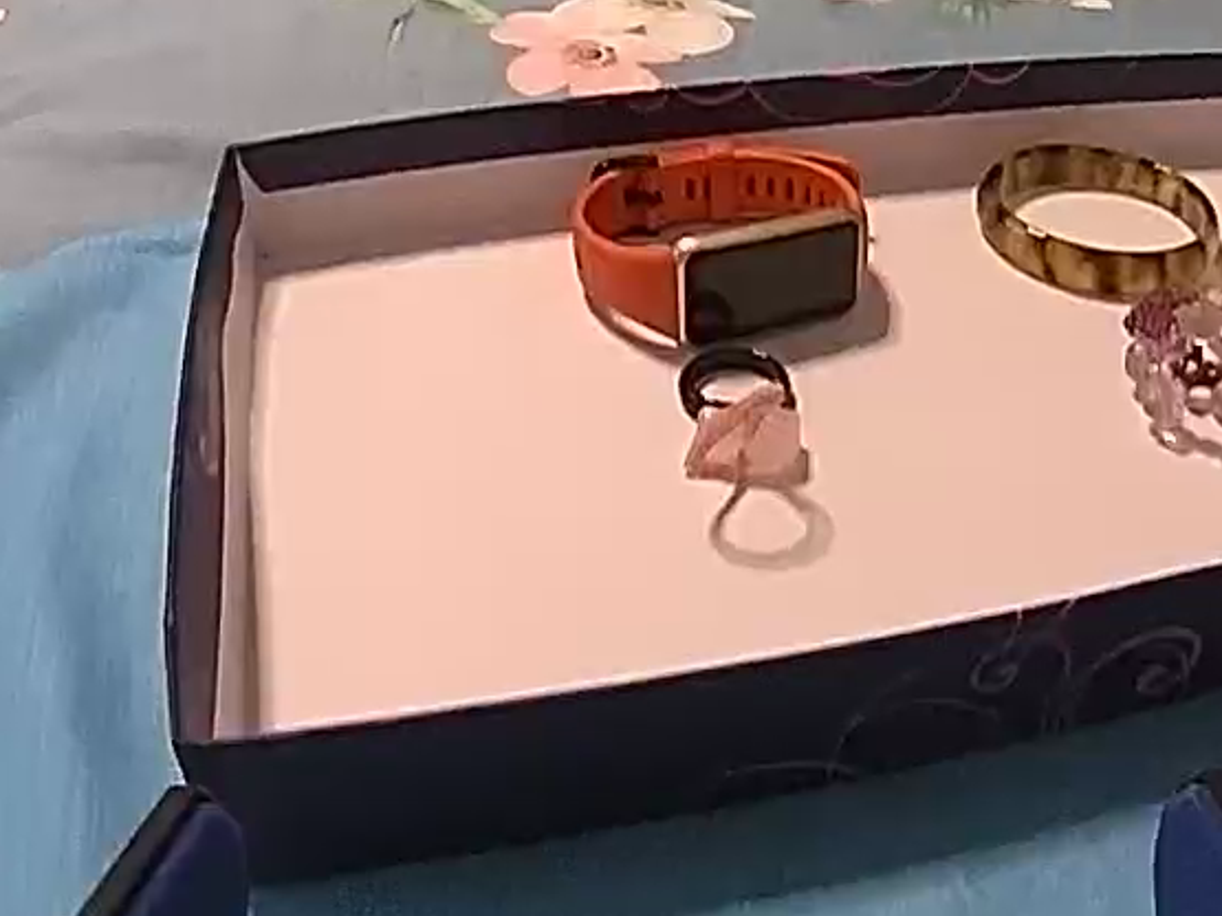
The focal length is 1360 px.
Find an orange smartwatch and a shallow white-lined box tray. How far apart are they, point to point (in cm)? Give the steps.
Orange smartwatch: pixel (712, 241), depth ≈ 27.3 cm
Shallow white-lined box tray: pixel (467, 608), depth ≈ 22.8 cm
Gap in the image plane ≈ 8.0 cm
Depth gap = 27.3 - 22.8 = 4.5 cm
Straight-line distance = √(gap in the image plane² + depth gap²) = √(8.0² + 4.5²) = 9.2 cm
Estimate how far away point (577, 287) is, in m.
0.307
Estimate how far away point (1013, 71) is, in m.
0.343
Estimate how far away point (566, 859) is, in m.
0.188
